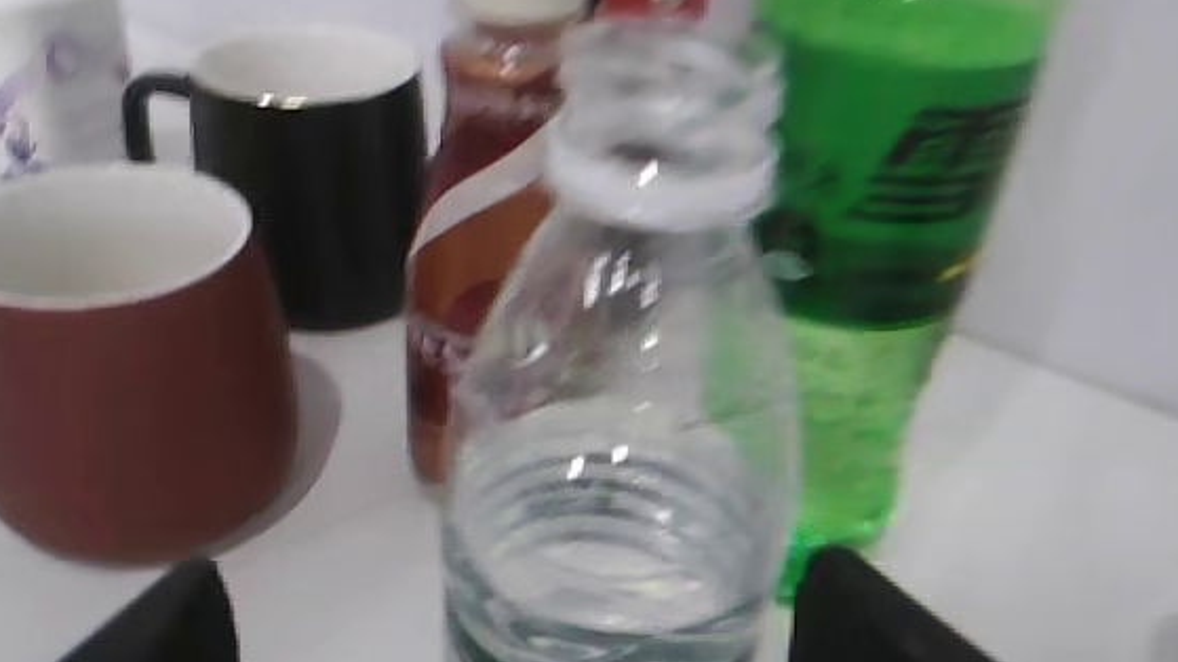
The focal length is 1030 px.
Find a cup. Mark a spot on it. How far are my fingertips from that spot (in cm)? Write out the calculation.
Where the fingertips would meet: pixel (521, 638), depth ≈ 12.1 cm
Cup: pixel (93, 321), depth ≈ 23.8 cm
Ahead = object depth - fingertip depth = 23.8 - 12.1 = 11.7 cm
Right of the fingertips ≈ -9.9 cm
Down from the fingertips ≈ -4.8 cm
Distance = √(ahead² + right² + down²) = √(11.7² + (-9.9)² + (-4.8)²) = 16.1 cm
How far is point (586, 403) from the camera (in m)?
0.146
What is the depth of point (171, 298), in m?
0.244
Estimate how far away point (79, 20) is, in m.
0.410
